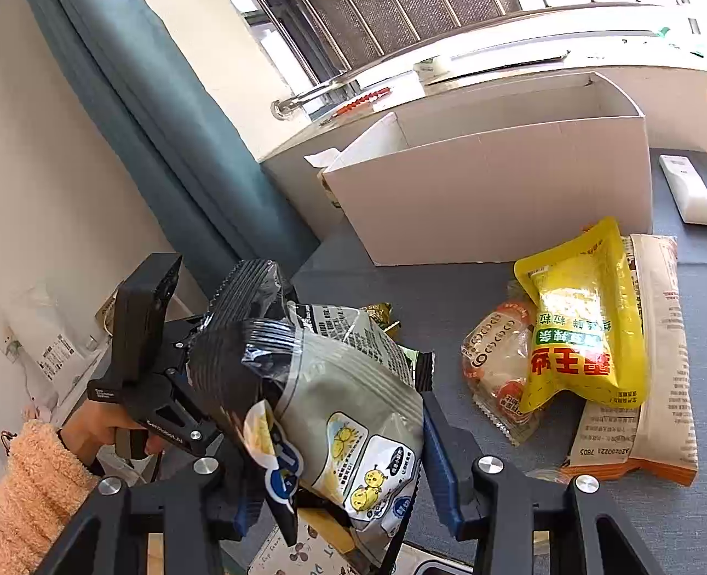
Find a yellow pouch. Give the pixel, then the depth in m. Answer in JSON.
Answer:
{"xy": [579, 319], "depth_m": 0.152}

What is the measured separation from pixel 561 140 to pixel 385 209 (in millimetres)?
170

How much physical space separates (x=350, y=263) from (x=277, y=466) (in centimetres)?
34.5

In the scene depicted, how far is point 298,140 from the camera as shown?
28.36 inches

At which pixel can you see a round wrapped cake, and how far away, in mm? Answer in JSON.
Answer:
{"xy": [500, 363], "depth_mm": 189}

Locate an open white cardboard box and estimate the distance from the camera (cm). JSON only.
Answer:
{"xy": [494, 188], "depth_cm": 23.7}

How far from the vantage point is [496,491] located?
6.5cm

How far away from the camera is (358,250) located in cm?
42.2

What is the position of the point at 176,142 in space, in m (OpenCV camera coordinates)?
(-0.363, -0.309, 0.587)

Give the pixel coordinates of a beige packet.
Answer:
[664, 352]

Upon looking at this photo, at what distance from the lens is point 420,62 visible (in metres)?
0.65

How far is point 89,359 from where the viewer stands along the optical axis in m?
0.76

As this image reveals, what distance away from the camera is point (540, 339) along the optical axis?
6.19 inches

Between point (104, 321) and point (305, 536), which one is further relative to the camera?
point (104, 321)

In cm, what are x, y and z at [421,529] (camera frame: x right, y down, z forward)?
(3.9, 13.2, 14.8)

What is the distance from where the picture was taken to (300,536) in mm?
163

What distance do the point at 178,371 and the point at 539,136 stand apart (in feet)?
1.05

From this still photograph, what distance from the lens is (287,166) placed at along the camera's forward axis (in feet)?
2.33

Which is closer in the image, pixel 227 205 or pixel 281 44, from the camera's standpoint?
pixel 227 205

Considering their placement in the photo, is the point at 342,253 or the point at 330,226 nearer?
the point at 342,253

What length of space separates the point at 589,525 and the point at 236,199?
73.7 centimetres
